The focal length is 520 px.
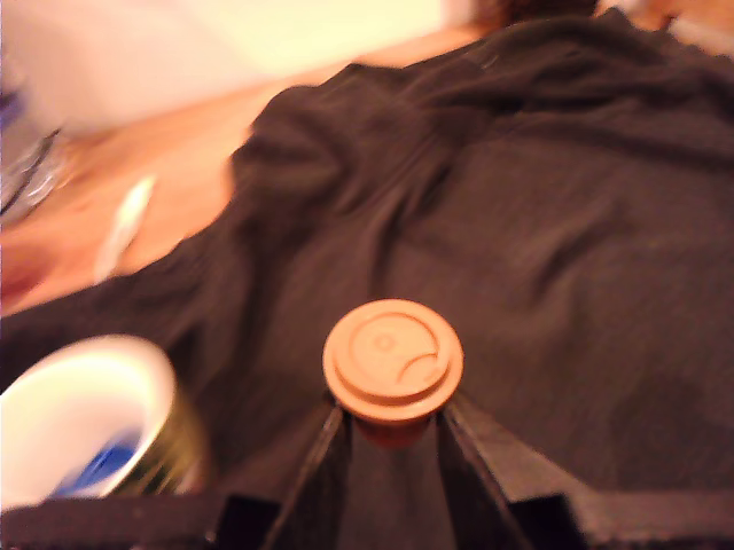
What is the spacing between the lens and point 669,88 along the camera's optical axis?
17.88 inches

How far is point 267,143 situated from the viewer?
475 millimetres

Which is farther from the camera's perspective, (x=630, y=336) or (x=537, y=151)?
(x=537, y=151)

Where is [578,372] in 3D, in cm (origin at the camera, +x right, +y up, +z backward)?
(12.0, -5.6, -29.6)

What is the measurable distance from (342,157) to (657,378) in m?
0.295

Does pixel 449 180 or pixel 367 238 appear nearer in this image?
pixel 367 238

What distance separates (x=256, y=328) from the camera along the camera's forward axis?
0.342 meters

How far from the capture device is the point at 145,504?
0.058 metres

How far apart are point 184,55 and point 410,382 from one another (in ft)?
1.962

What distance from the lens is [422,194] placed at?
41.6cm

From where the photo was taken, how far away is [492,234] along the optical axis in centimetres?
37.7

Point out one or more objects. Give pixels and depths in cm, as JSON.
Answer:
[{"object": "table", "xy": [172, 189], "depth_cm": 48.9}]

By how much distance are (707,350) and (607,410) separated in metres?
0.073

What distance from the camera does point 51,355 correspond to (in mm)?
346

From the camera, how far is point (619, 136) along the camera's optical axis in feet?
1.417

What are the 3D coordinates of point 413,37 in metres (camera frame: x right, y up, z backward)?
(0.062, 0.308, -0.677)

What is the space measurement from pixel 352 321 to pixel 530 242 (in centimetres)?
27.9

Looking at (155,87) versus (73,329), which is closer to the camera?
(73,329)
